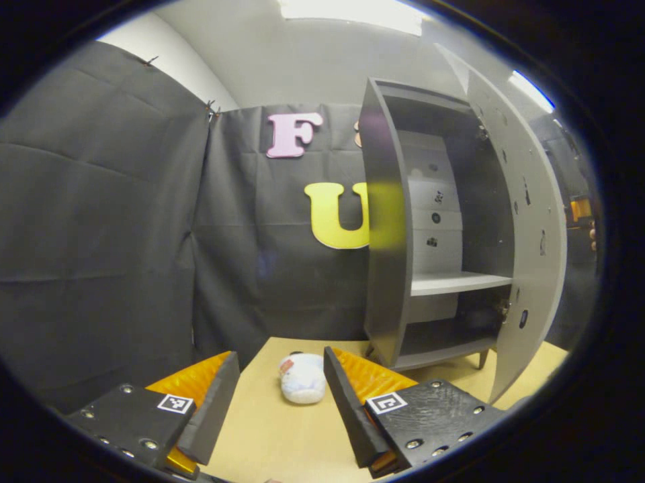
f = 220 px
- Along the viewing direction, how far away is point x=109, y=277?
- 42.1 centimetres
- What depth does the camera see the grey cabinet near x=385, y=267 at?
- 55.7 centimetres
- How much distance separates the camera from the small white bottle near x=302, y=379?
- 42.2 centimetres
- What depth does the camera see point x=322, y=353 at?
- 73.4 centimetres
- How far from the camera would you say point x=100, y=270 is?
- 38.7 centimetres
